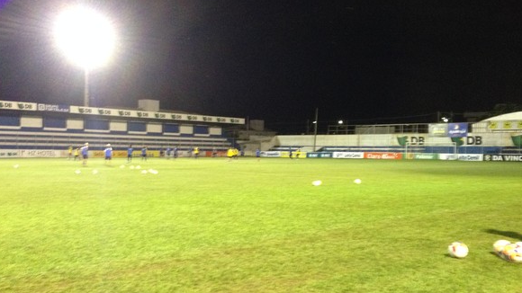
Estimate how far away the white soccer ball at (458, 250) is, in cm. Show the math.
Endpoints: (447, 250), (469, 250)
Physical span ≈ 31.4 cm
Span in pixels = 469 - 447 = 22 px
Focal length ≈ 420 px
Distance = focal length × physical span / span in pixels = 420 × 31.4 / 22 = 599.5 cm
